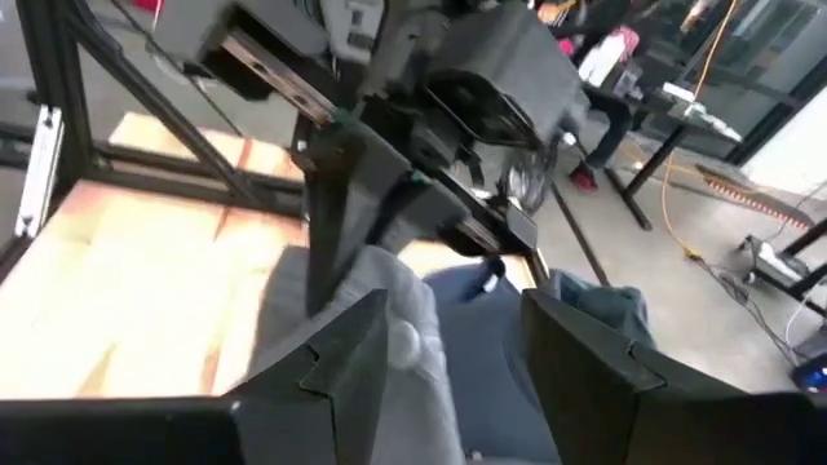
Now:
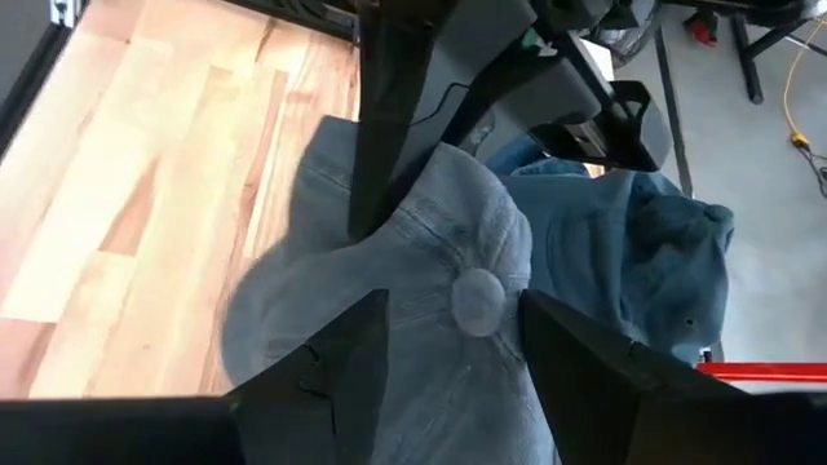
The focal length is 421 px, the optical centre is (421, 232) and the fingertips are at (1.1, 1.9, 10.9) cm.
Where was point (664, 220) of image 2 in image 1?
[594, 308]
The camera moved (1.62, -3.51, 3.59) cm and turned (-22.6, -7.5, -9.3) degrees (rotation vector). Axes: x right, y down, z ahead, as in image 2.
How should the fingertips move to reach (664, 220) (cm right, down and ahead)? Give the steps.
Same point in image 1: (594, 308)
Lens distortion: small
With the camera's turn undone = (594, 308) rotated by (22.6, 7.5, 9.3) degrees = (660, 173)
Disparity in y = 173 - 220 = -47 px
Pixels from centre = 173 - 232 = -59 px
Depth = (focal length * move down - pixels from centre * move ahead) / disparity = (421 * (-3.51) - (-59) * 3.59) / (-47) = (-1477.71 - (-211.81)) / (-47) = -1265.9 / (-47) = 26.9 cm
Right of the camera ~ 15.7 cm
Down from the camera ~ -0.8 cm
Offset = (right, down, depth) - fingertips = (15.7, -0.8, 26.9) - (1.1, 1.9, 10.9) = (14.6, -2.7, 16.0) cm
Is that point where the fingertips would close? no
